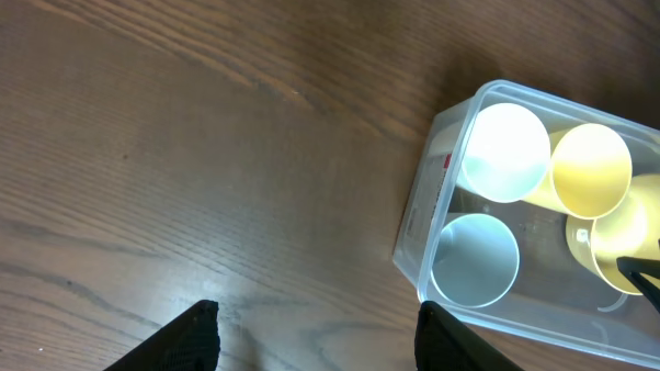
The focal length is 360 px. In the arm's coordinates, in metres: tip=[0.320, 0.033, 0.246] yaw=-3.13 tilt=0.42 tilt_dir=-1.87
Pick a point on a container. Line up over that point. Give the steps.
Container: at (561, 308)
Going straight down, the gripper lands at: (275, 214)
Gap right in the picture ≈ 0.319 m
Gap up in the picture ≈ -0.109 m
Picture right, in the arm's axes = (cos(yaw), sin(yaw)) = (cos(-3.13), sin(-3.13)) = (-1.000, -0.012)
Picture up, in the arm's axes = (-sin(yaw), cos(yaw)) = (0.012, -1.000)
Move = gap right × picture right + gap up × picture up = 0.319 × (-1.000, -0.012) + (-0.109) × (0.012, -1.000) = (-0.320, 0.105) m
Goal = tip + move = (0.320, 0.033) + (-0.320, 0.105) = (0.000, 0.138) m
Distance to move = √((-0.320)² + 0.105²) = 0.337 m
Lined up already (within 0.02 m)? 0.337 ≥ 0.02, so no
